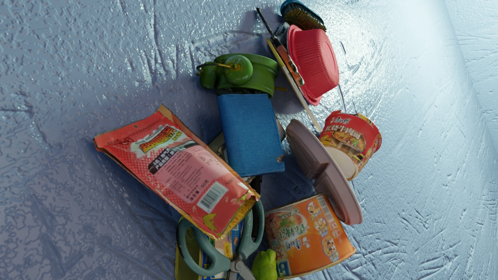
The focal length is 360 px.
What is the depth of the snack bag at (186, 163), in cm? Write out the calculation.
Edges: (122, 126), (241, 220)
Real size parallel to the image plane ≈ 20.3 cm
Size in the image = √((241 - 122)² + (220 - 126)²) = 152 px
Depth = focal length × real size / size in the image = 360 × 20.3 / 152 = 48.1 cm
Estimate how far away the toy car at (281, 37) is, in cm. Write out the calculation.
Edges: (287, 22), (284, 47)
Real size parallel to the image plane ≈ 5.7 cm
Size in the image = √((287 - 284)² + (47 - 22)²) = 25 px
Depth = focal length × real size / size in the image = 360 × 5.7 / 25 = 82.1 cm
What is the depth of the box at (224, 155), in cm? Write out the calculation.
Edges: (220, 157), (277, 117)
Real size parallel to the image plane ≈ 12.3 cm
Size in the image = √((277 - 220)² + (157 - 117)²) = 70 px
Depth = focal length × real size / size in the image = 360 × 12.3 / 70 = 63.3 cm
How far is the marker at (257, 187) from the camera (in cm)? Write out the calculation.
Edges: (257, 176), (252, 237)
Real size parallel to the image plane ≈ 11.1 cm
Size in the image = √((257 - 252)² + (237 - 176)²) = 61 px
Depth = focal length × real size / size in the image = 360 × 11.1 / 61 = 65.5 cm
